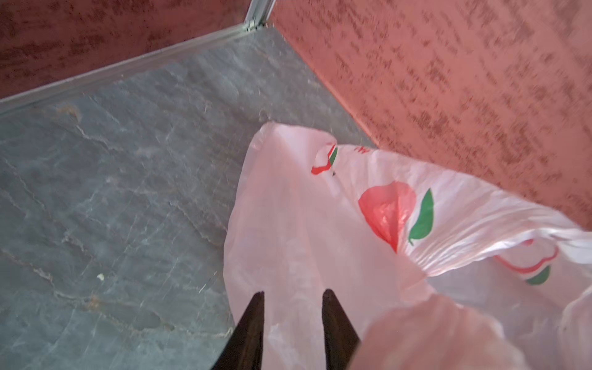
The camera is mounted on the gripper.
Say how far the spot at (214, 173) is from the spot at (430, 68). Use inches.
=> The spot at (430, 68) lies at a distance from the spot at (214, 173) of about 17.0 inches.
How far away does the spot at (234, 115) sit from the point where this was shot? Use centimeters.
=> Along the camera's viewing axis, the spot at (234, 115) is 32.7 centimeters out.
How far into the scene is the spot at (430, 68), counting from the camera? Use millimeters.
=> Looking through the camera, the spot at (430, 68) is about 396 millimeters away.
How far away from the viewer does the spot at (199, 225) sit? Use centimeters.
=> The spot at (199, 225) sits 24.5 centimeters from the camera.
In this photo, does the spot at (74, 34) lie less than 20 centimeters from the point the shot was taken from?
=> No
